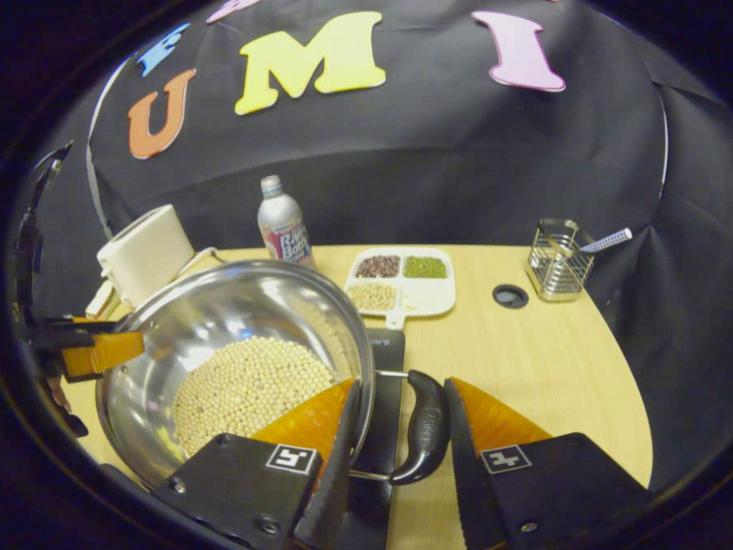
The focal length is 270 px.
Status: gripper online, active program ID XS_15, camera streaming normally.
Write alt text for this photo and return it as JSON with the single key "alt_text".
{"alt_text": "Wide-angle view of a gripper over a table with a metal pan of pale beans, a divided white plate, a bottle and a wire utensil holder in front of a black backdrop with colorful letters."}
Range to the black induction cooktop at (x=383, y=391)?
0.205 m
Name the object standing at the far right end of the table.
A metal wire utensil holder
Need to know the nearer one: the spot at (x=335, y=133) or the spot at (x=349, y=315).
the spot at (x=349, y=315)
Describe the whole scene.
A gripper with orange fingers reaches over a light wooden table holding a large metal pan of pale round beans. Behind the pan are a white toaster-like appliance, a bottle, a divided white plate with beans in its sections, and a metal utensil holder. A black cloth backdrop with colorful letters hangs behind the table.
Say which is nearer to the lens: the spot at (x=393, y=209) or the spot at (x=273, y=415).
the spot at (x=273, y=415)
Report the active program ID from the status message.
XS_15
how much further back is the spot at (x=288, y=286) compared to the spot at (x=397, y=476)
0.142 m
